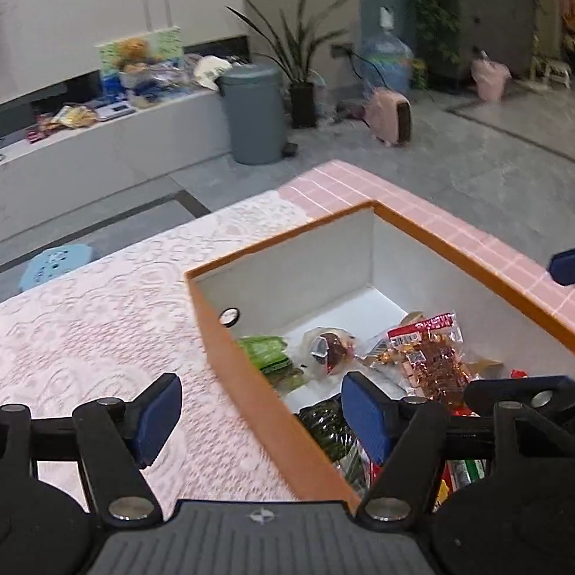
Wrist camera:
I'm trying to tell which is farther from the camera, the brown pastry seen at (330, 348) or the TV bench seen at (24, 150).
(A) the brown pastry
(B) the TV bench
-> B
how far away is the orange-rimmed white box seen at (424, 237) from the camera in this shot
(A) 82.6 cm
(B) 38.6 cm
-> B
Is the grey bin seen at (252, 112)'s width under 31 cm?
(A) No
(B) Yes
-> B
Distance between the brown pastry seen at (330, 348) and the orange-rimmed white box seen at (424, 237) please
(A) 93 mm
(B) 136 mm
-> B
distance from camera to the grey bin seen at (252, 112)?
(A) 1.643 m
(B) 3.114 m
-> A
